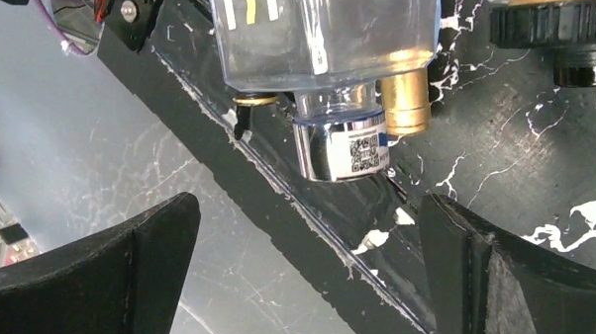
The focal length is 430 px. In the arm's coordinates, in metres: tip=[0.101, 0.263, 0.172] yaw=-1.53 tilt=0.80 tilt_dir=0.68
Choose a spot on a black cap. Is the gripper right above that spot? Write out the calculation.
Black cap: pixel (589, 59)
Going straight down, the gripper lands at: (444, 126)
Gap right in the image ≈ 0.078 m
Gap up in the image ≈ 0.047 m
Image right, in the arm's axes = (cos(yaw), sin(yaw)) = (cos(-1.53), sin(-1.53)) = (0.041, -0.999)
Image up, in the arm's axes = (-sin(yaw), cos(yaw)) = (0.999, 0.041)
Move = gap right * image right + gap up * image up = 0.078 * (0.041, -0.999) + 0.047 * (0.999, 0.041) = (0.050, -0.076) m
Goal = tip + move = (0.101, 0.263) + (0.050, -0.076) = (0.151, 0.187) m
Length of the move = sqrt(0.050^2 + (-0.076)^2) = 0.091 m
Lined up (within 0.02 m)? 0.091 >= 0.02, so no
